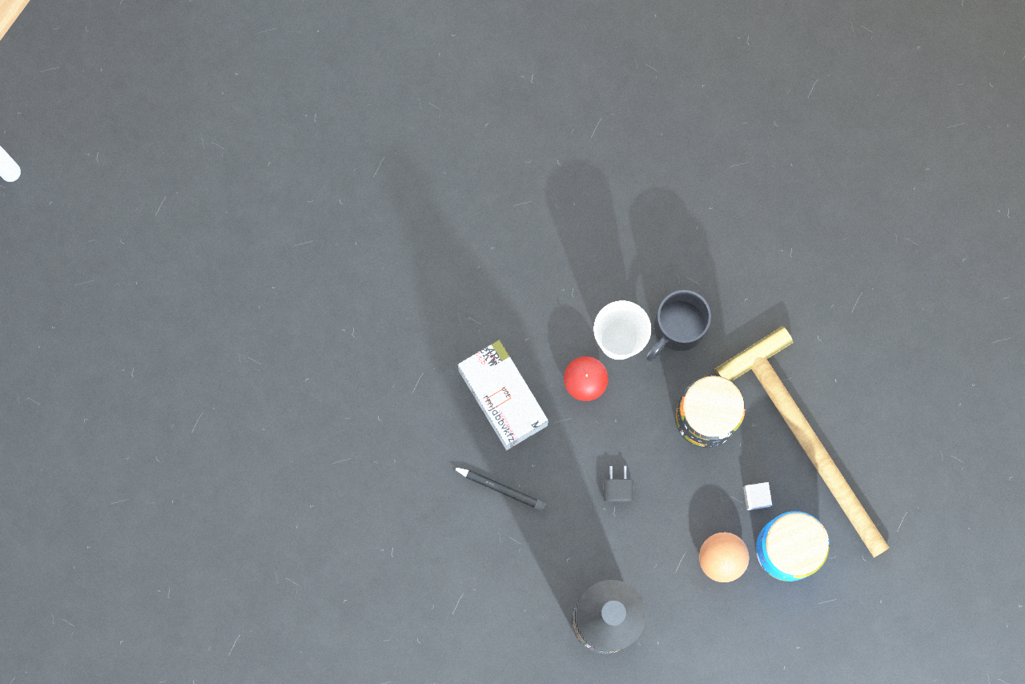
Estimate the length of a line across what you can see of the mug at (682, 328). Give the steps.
Real size ≈ 7.1 cm
Edges: (654, 322), (705, 333)
Apparent size = √((705 − 654)² + (333 − 322)²) = 52 px
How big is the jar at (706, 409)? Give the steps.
Real size ≈ 8.4 cm
Edges: (681, 397), (738, 425)
Apparent size = √((738 − 681)² + (425 − 397)²) = 64 px
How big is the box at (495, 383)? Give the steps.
Real size ≈ 13.2 cm
Edges: (477, 352), (528, 437)
Apparent size = √((528 − 477)² + (437 − 352)²) = 99 px
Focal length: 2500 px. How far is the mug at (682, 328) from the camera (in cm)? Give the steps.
Depth = focal length × real size / apparent size = 2500 × 7.1 / 52 = 341.3 cm
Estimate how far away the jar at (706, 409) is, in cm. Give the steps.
Depth = focal length × real size / apparent size = 2500 × 8.4 / 64 = 328.1 cm
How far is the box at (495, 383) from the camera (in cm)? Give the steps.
Depth = focal length × real size / apparent size = 2500 × 13.2 / 99 = 333.3 cm
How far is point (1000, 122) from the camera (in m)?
3.466
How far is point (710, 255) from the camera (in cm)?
343.9
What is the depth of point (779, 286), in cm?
343.3
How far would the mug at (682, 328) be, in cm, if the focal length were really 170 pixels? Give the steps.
Depth = focal length × real size / apparent size = 170 × 7.1 / 52 = 23.2 cm
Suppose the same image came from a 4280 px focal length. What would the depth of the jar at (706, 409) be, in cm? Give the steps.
Depth = focal length × real size / apparent size = 4280 × 8.4 / 64 = 561.8 cm
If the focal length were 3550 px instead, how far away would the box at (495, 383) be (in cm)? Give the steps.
Depth = focal length × real size / apparent size = 3550 × 13.2 / 99 = 473.3 cm
